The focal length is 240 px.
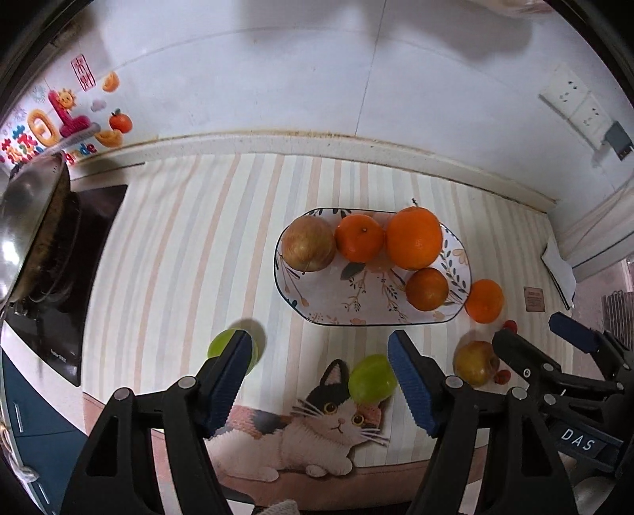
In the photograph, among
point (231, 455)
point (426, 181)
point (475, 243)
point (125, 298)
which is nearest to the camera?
point (231, 455)

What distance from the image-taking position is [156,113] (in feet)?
0.960

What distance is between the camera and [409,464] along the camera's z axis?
0.241 metres

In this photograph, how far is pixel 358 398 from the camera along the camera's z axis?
0.799 ft

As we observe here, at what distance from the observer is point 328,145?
0.377m

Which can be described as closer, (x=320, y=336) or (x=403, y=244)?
(x=403, y=244)

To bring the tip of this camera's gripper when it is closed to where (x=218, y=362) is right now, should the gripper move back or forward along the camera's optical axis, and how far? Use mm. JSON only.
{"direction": "back", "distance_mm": 42}

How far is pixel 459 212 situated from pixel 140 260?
1.836 feet

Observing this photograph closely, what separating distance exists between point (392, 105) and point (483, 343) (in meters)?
0.365

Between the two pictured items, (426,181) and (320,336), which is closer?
(320,336)

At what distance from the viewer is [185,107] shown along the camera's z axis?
29.3 centimetres

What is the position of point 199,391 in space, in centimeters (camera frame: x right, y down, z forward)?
(-4.2, 4.3, 7.1)

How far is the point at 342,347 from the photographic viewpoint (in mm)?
298

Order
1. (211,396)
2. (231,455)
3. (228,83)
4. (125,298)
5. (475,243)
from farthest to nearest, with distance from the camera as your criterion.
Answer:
(475,243) > (125,298) > (228,83) > (231,455) > (211,396)

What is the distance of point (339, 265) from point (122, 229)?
1.290ft

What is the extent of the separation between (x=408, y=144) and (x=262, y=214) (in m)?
0.278

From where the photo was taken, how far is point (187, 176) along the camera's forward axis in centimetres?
37.6

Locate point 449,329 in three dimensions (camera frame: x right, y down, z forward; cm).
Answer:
(19.0, 8.9, 31.2)

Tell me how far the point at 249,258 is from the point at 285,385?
0.178m

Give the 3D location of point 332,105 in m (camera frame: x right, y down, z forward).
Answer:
(0.020, -0.248, 0.309)

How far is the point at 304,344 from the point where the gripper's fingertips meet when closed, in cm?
17.8

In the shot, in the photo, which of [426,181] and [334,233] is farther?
[426,181]

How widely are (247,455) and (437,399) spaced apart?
0.295 metres

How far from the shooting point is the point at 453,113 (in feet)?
0.921

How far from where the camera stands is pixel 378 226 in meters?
0.300

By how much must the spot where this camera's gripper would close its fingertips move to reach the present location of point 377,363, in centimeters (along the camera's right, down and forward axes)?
(6.5, 7.1, 12.2)

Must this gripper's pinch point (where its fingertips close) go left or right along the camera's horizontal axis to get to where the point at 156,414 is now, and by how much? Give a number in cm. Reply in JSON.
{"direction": "left", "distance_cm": 5.6}
